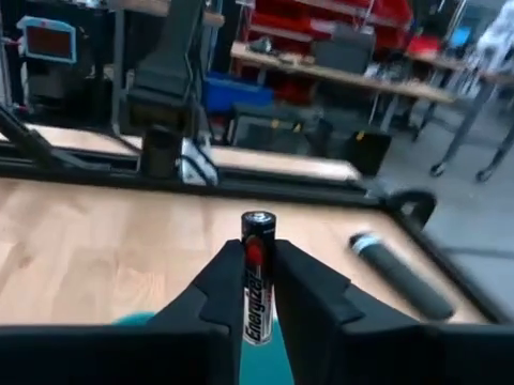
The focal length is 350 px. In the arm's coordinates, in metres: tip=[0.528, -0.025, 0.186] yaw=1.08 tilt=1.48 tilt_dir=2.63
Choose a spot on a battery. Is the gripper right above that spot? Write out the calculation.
Battery: pixel (257, 266)
Going straight down, the gripper lands at: (258, 254)
Offset right in the image ≈ -0.001 m
Offset up in the image ≈ -0.007 m
Image right, in the arm's axes = (cos(yaw), sin(yaw)) = (cos(1.08), sin(1.08)) = (0.471, 0.882)
Image up, in the arm's axes = (-sin(yaw), cos(yaw)) = (-0.882, 0.471)
Move = offset right × image right + offset up × image up = -0.001 × (0.471, 0.882) + (-0.007) × (-0.882, 0.471) = (0.006, -0.004) m
Target = tip + move = (0.528, -0.025) + (0.006, -0.004) = (0.534, -0.029) m
Distance to move = √(0.006² + (-0.004)²) = 0.007 m
Lined up (within 0.02 m)? 0.007 < 0.02, so yes
